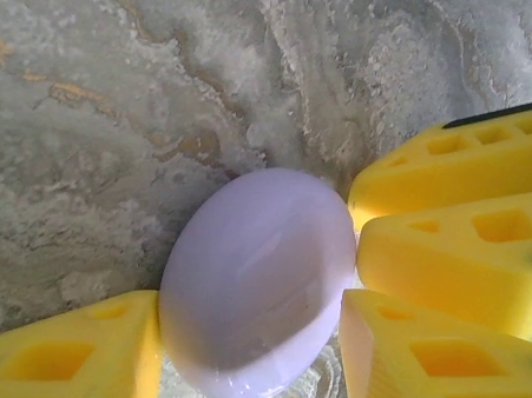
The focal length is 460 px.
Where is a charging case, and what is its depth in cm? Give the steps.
Pixel: (257, 282)
Endpoints: (202, 393), (311, 175)
Size in pixels = sqrt((311 - 202)**2 + (393 - 175)**2) = 244 px
Physical size ~ 4.7 cm
Distance from the camera = focal length * physical size / size in pixels = 460 * 4.7 / 244 = 8.9 cm
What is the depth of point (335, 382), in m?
0.15
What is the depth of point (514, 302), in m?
0.08
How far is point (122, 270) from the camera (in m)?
0.09
